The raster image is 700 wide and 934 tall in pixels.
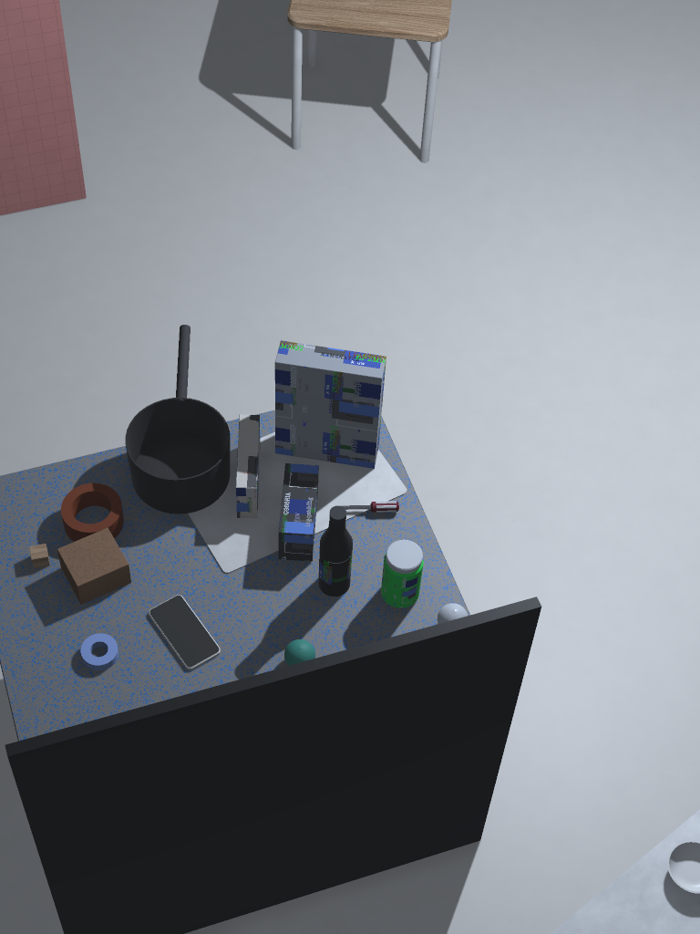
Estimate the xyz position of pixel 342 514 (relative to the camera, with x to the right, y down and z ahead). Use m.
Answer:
(-0.014, 0.084, 2.689)

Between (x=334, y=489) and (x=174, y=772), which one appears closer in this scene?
(x=174, y=772)

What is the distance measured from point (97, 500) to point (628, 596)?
4.400 feet

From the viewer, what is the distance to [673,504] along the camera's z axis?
3.77 metres

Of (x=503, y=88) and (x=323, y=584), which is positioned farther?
(x=503, y=88)

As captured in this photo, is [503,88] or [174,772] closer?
[174,772]

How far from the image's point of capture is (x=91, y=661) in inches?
107.68

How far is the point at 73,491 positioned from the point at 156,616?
308 millimetres

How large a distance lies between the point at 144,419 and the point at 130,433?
0.157 ft

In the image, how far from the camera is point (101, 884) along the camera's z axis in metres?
2.76

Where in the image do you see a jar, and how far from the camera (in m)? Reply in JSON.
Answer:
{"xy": [402, 574], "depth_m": 2.756}

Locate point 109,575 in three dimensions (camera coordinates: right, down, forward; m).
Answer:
(-0.441, 0.198, 2.803)

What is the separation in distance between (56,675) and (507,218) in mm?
2172

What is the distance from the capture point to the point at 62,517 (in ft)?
9.47

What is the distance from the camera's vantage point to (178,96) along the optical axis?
15.136ft

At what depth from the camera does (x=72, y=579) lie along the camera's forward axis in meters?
2.80

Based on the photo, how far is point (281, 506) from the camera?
2863mm

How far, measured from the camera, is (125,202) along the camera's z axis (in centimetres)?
433.3
